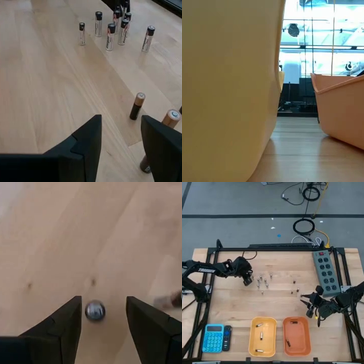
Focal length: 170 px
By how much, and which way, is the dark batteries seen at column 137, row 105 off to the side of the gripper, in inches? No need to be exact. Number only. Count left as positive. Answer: -1
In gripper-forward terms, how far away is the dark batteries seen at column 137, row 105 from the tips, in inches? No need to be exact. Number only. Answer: 3
